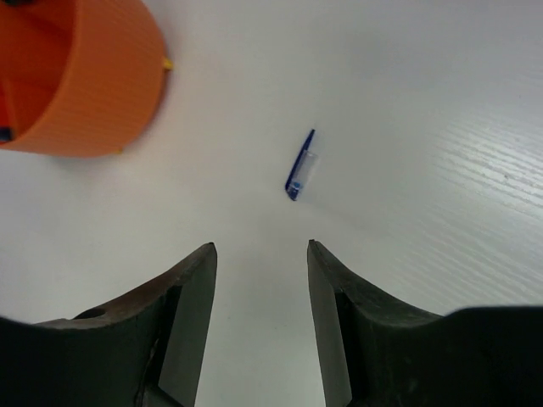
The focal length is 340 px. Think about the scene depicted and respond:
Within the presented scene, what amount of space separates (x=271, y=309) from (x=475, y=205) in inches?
6.02

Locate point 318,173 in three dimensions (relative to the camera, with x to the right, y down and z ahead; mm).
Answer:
(32, -23, 235)

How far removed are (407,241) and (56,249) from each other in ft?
1.08

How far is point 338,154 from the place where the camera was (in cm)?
23.0

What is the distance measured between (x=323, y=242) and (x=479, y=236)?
9.6cm

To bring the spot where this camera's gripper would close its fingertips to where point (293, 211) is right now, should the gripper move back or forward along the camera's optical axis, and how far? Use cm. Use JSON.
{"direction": "forward", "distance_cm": 9.3}

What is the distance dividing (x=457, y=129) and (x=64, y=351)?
22.2cm

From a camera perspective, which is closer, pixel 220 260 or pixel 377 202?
pixel 377 202

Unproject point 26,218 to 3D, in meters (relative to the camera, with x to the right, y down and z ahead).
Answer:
(-0.262, 0.013, 0.352)

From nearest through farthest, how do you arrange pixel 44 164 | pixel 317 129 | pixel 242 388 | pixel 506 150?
pixel 506 150
pixel 317 129
pixel 242 388
pixel 44 164

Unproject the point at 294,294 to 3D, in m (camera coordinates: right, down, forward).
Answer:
(0.016, 0.064, 0.242)

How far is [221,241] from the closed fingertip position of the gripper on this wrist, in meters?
0.12

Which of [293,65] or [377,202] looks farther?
[293,65]

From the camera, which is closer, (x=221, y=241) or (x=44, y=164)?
(x=221, y=241)

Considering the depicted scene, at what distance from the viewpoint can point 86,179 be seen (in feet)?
1.05

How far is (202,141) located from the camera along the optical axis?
0.886 feet

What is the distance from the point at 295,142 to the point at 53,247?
0.892ft

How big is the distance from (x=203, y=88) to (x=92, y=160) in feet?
0.44

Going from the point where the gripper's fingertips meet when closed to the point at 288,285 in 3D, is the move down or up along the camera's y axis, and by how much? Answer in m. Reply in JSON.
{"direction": "down", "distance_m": 0.039}

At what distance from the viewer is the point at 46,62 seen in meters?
0.21

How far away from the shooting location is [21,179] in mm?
355

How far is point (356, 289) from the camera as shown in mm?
90

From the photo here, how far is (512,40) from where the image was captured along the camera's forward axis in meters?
0.19

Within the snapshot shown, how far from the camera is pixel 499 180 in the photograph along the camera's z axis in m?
0.20

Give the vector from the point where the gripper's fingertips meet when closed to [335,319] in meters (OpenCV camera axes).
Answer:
(0.020, 0.008, -0.068)

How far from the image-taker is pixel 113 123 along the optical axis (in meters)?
0.24

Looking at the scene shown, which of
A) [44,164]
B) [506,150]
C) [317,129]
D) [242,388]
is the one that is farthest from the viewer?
[44,164]
